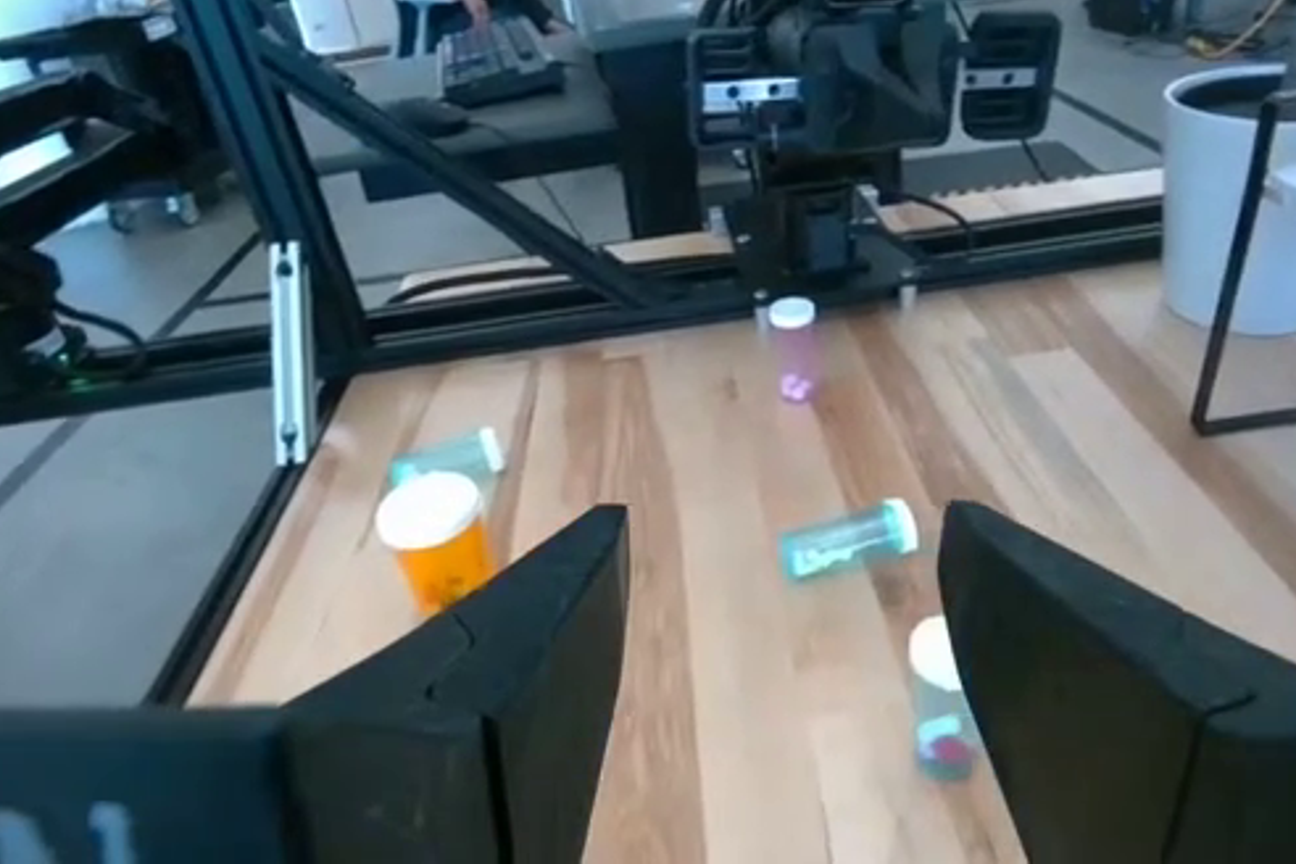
A box must be placed so both the white cap @ column 430, row 507 and the pink bottle @ column 794, row 309 are to its left in the image. Which one should it sit just beside, the white cap @ column 430, row 507 or the pink bottle @ column 794, row 309? the pink bottle
A curtain drawn across the picture starting from the left side would cover which first, the white cap @ column 430, row 507 or the pink bottle @ column 794, row 309? the white cap
If y counts upward from the bottom of the image, does max(y of the white cap @ column 430, row 507, y of the pink bottle @ column 794, row 309) equal the y of the white cap @ column 430, row 507? no
